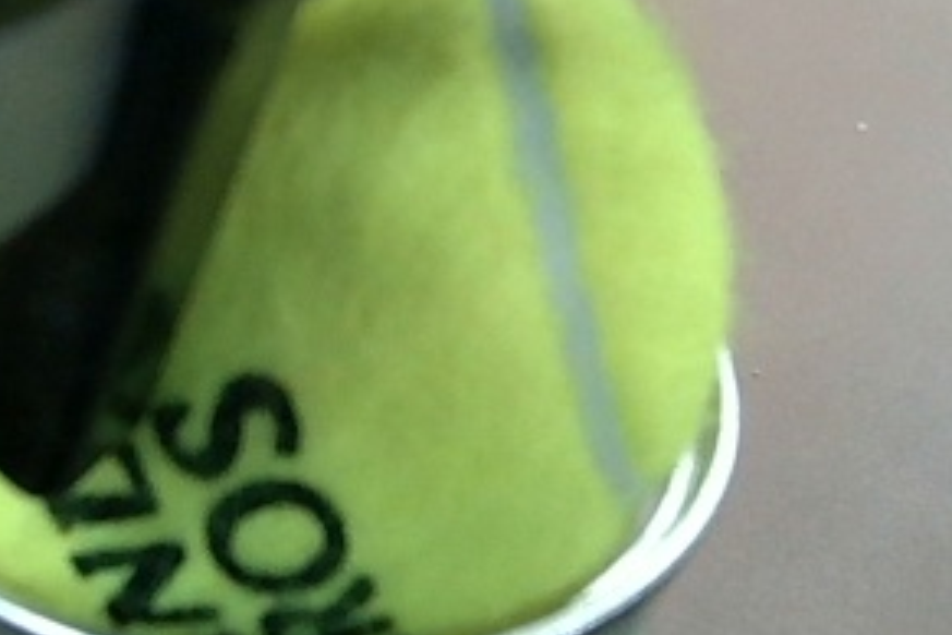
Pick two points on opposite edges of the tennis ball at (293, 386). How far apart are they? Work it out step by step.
True size ~ 6.2 cm
Edge pixels: (11, 595), (691, 94)
Apparent size = sqrt((691 - 11)**2 + (595 - 94)**2) = 845 px
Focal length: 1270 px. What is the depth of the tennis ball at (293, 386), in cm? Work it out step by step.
Depth = focal length * true size / apparent size = 1270 * 6.2 / 845 = 9.3 cm
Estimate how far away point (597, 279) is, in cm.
9.0
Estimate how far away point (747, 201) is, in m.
0.474
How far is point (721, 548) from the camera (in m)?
0.343
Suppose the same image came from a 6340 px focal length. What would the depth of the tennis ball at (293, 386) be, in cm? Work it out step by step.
Depth = focal length * true size / apparent size = 6340 * 6.2 / 845 = 46.5 cm
